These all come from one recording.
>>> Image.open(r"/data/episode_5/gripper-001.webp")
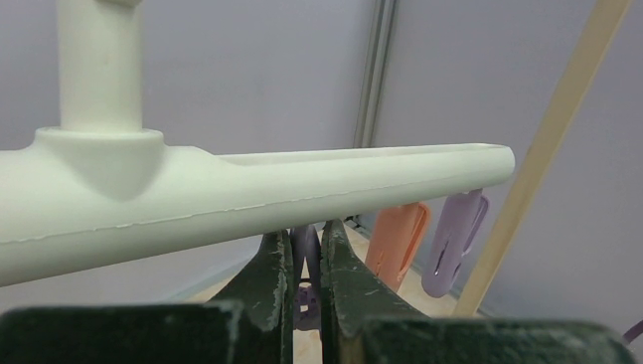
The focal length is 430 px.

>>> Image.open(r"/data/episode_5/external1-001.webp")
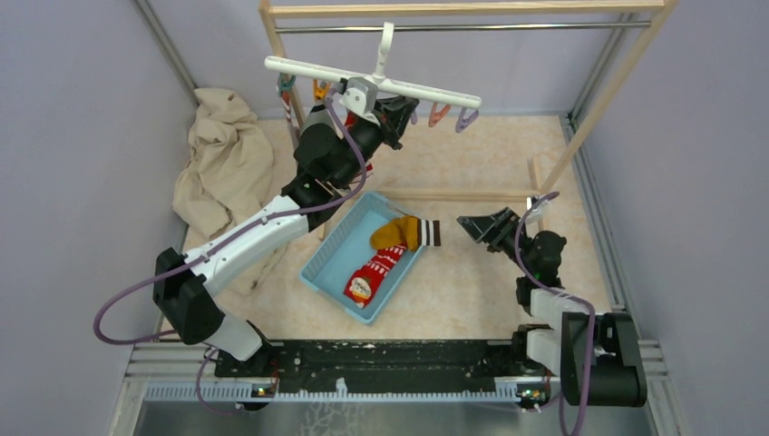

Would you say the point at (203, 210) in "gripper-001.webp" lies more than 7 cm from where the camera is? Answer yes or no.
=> yes
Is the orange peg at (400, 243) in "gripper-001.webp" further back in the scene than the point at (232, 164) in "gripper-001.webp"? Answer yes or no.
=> yes
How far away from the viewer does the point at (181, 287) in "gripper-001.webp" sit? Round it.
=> Close to 70 cm.
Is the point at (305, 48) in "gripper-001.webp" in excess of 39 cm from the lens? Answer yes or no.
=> yes
